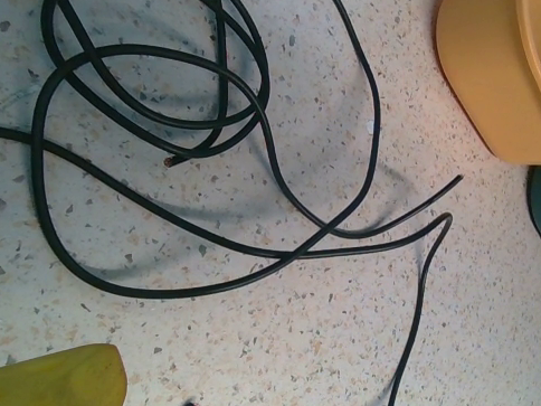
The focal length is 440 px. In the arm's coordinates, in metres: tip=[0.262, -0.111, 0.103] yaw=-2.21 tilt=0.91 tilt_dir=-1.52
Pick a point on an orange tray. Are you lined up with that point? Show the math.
Orange tray: at (501, 66)
Spot straight below the gripper: (162, 313)
Gap right in the image ≈ 0.170 m
Gap up in the image ≈ 0.125 m
Image right, in the arm's axes = (cos(yaw), sin(yaw)) = (cos(-2.21), sin(-2.21)) = (-0.597, -0.803)
Image up, in the arm's axes = (-sin(yaw), cos(yaw)) = (0.803, -0.597)
Move = gap right * image right + gap up * image up = 0.170 * (-0.597, -0.803) + 0.125 * (0.803, -0.597) = (-0.001, -0.211) m
Goal = tip + move = (0.262, -0.111) + (-0.001, -0.211) = (0.261, -0.322) m
Length of the move = sqrt((-0.001)^2 + (-0.211)^2) = 0.211 m
Lined up (within 0.02 m)? 0.211 >= 0.02, so no
